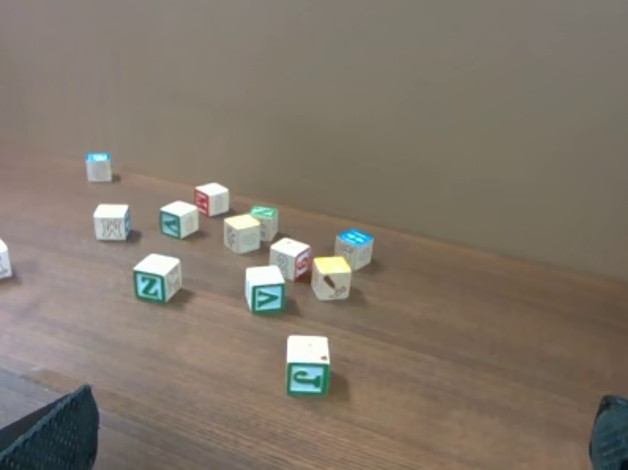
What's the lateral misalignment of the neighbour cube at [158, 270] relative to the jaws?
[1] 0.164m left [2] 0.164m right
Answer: [1]
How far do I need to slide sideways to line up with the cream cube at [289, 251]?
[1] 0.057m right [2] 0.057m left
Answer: [2]
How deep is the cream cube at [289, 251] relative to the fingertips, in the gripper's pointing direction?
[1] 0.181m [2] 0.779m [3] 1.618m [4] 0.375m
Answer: [4]
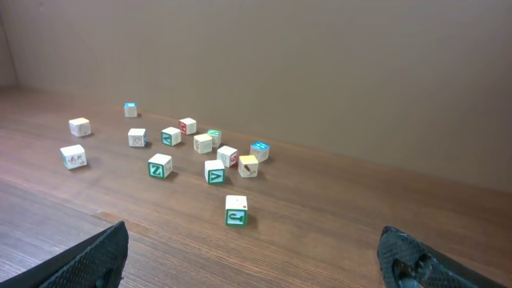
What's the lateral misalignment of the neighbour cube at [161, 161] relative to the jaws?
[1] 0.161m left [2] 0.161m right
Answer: [1]
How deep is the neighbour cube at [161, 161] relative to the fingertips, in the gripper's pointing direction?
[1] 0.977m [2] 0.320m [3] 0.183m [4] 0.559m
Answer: [2]
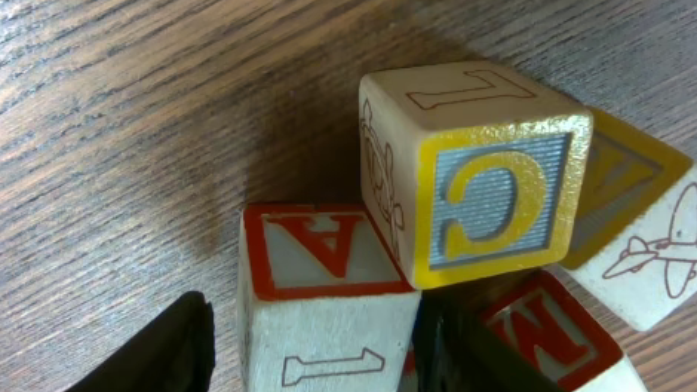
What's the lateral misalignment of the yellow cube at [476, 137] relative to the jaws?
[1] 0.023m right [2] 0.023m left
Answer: [1]
